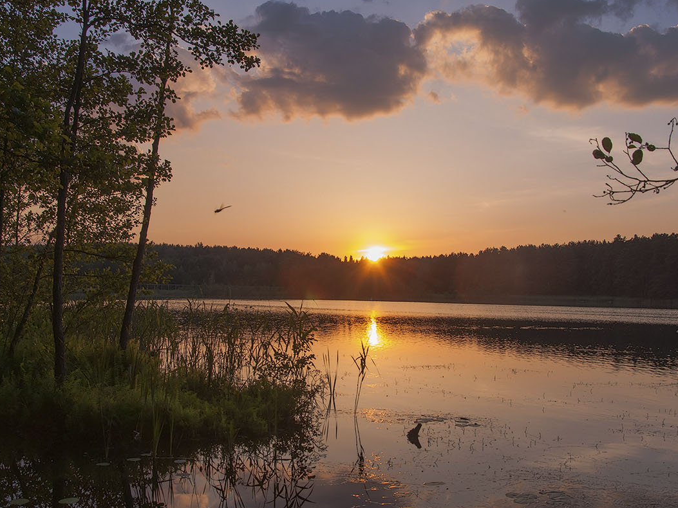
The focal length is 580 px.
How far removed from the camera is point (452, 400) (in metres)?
16.4

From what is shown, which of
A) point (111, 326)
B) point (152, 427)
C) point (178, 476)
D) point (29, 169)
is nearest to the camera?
point (29, 169)

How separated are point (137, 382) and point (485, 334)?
29.5 metres

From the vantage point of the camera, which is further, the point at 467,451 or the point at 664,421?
the point at 664,421

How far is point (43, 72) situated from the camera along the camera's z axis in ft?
39.7

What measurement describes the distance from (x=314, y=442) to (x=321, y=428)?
119 centimetres

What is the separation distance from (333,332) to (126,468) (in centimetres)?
2735

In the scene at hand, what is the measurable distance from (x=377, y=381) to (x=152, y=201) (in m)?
9.63

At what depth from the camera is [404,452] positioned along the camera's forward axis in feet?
36.6

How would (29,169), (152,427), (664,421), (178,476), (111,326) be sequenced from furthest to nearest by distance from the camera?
(111,326)
(664,421)
(152,427)
(178,476)
(29,169)

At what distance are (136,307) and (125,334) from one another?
11.7 feet

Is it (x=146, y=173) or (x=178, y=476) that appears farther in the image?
(x=146, y=173)

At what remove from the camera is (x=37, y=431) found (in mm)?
11119

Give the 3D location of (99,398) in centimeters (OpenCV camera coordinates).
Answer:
(-463, 280, 1117)

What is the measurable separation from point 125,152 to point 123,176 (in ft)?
7.99

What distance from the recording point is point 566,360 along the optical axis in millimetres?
25451

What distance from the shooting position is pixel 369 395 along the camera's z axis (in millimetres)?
16924

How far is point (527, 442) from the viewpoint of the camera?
11.9 meters

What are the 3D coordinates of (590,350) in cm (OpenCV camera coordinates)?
(1287, 496, 2912)

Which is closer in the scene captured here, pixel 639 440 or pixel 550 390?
pixel 639 440

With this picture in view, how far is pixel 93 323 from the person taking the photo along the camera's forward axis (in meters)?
16.9

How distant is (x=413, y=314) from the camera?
66.0 meters

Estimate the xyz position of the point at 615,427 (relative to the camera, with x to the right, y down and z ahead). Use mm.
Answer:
(6533, 4121, 13433)
